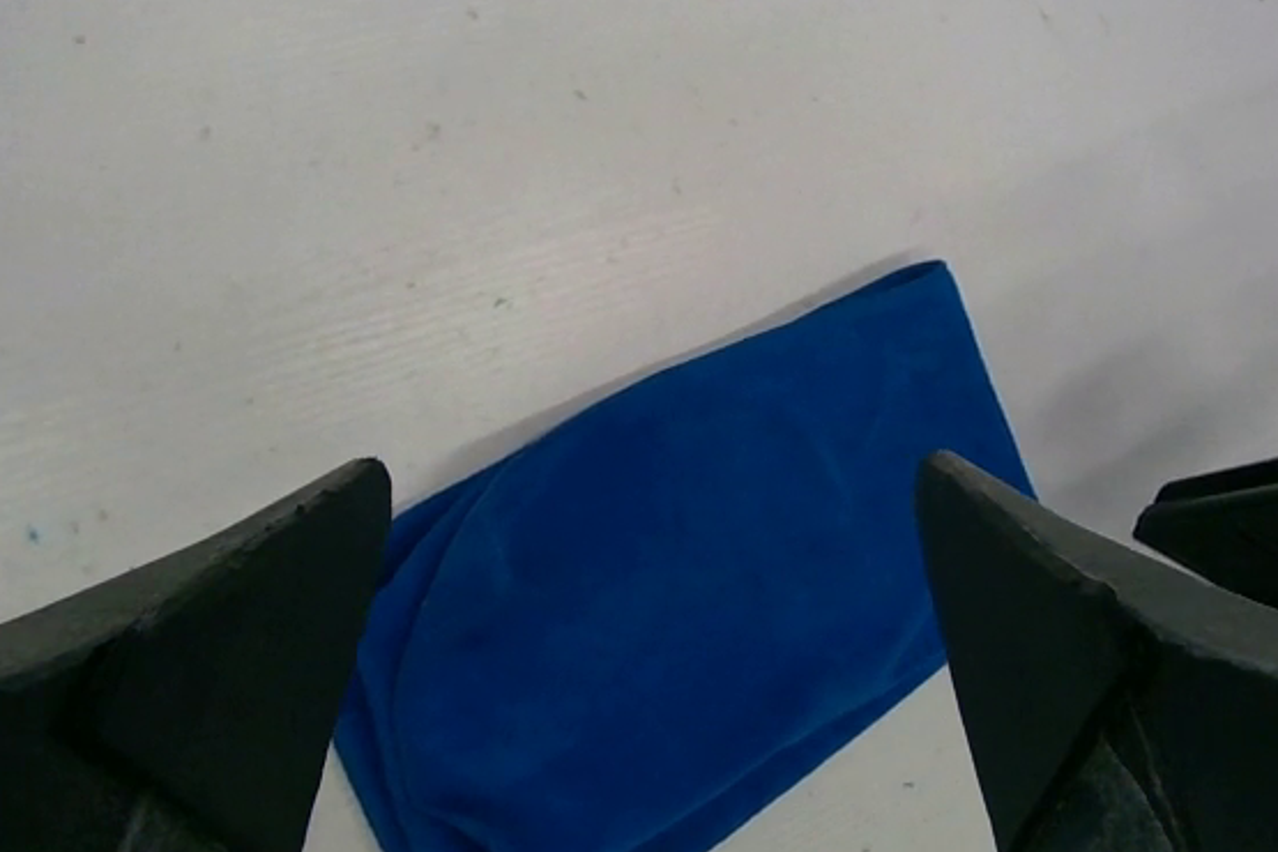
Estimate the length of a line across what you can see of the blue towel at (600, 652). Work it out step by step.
Physical size: about 29.4 cm
Edges: (351, 777), (1015, 446)
Apparent size = sqrt((1015 - 351)^2 + (777 - 446)^2) = 742 px
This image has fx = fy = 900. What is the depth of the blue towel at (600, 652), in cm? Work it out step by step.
Depth = focal length * physical size / apparent size = 900 * 29.4 / 742 = 35.7 cm
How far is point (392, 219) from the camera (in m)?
0.320
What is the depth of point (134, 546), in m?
0.277
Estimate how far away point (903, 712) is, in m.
0.381
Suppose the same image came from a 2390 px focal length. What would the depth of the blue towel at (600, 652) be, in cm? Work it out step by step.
Depth = focal length * physical size / apparent size = 2390 * 29.4 / 742 = 94.7 cm
